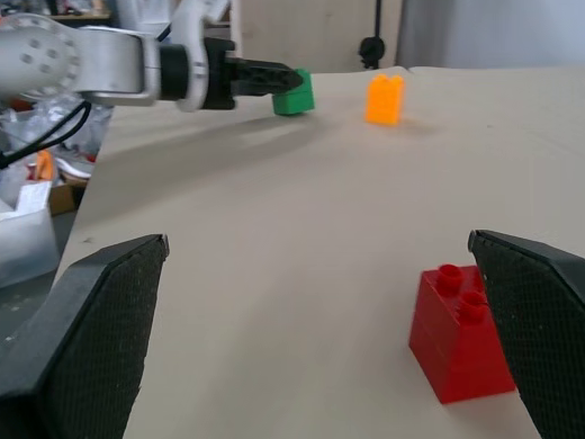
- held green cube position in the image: [294, 96]
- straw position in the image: straw not found
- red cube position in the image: [464, 331]
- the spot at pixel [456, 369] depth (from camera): 153 millimetres
